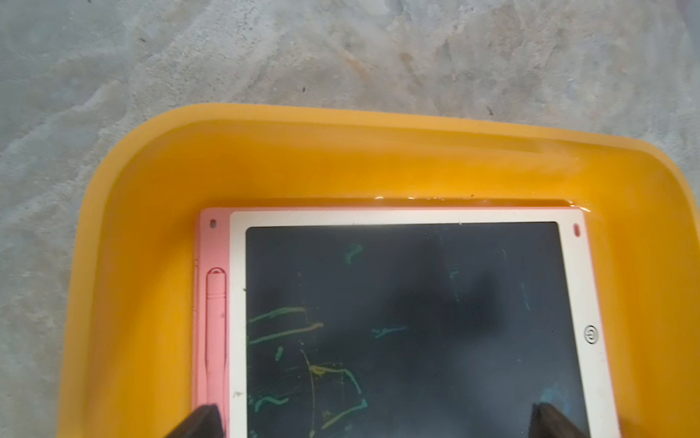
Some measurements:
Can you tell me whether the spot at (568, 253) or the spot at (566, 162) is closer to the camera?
spot at (566, 162)
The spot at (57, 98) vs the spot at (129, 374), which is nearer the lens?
spot at (129, 374)
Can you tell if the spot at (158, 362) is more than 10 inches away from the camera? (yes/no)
no
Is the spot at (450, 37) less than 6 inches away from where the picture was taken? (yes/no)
no
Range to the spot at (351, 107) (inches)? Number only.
9.8
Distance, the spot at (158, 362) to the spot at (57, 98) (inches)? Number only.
5.9
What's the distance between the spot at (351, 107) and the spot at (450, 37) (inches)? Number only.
4.4
